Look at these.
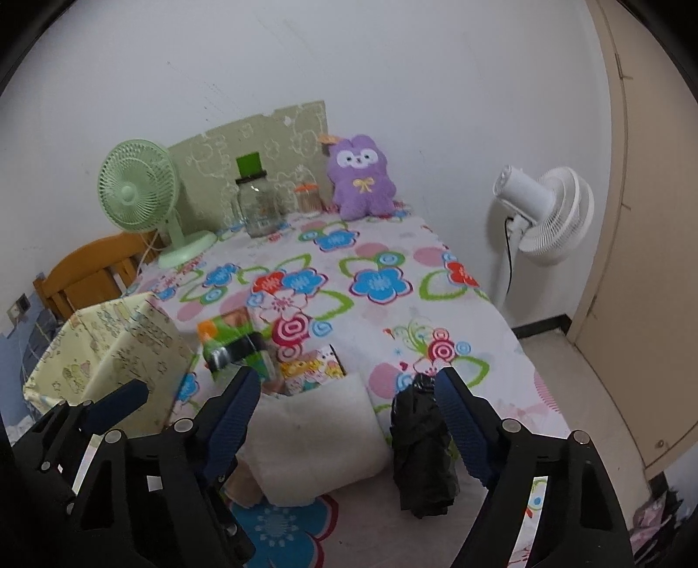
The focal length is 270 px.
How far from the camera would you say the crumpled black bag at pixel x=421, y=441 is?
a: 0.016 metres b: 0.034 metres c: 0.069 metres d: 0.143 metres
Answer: d
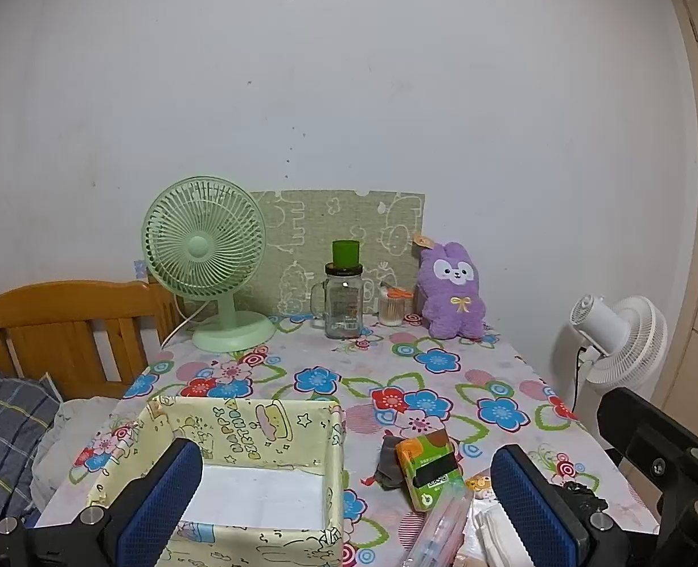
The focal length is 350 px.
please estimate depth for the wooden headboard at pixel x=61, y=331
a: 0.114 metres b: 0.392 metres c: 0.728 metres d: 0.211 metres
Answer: c
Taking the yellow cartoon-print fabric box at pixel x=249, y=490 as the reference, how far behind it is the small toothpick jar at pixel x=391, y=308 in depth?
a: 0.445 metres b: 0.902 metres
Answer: a
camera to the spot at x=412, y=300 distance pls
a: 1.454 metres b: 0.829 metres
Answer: b
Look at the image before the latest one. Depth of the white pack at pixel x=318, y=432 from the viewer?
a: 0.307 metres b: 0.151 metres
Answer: b
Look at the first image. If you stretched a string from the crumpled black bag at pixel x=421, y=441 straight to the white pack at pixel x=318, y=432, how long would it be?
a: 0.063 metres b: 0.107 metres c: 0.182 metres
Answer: a
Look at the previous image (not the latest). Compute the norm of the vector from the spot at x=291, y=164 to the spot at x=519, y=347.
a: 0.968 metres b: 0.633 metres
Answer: b
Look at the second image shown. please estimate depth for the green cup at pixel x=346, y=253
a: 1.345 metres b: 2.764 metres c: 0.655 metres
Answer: c
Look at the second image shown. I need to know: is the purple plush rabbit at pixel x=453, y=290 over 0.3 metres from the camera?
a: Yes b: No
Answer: a
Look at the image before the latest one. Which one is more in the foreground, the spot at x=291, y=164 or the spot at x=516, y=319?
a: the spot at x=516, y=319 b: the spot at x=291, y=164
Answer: b
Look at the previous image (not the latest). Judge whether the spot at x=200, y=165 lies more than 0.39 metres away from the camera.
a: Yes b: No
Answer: a
